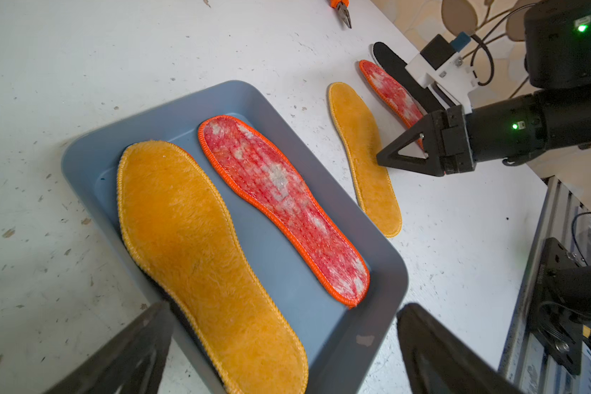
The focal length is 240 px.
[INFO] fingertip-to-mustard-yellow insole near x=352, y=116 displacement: Right 10.1 centimeters, then up 0.5 centimeters, then forward 30.1 centimeters.
